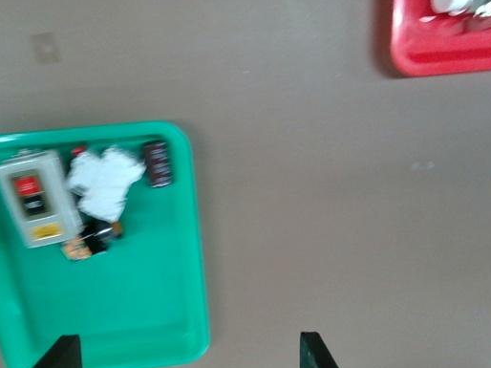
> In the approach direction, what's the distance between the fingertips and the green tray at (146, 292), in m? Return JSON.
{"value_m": 0.327}
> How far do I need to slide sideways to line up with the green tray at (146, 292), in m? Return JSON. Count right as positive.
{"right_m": -0.084}
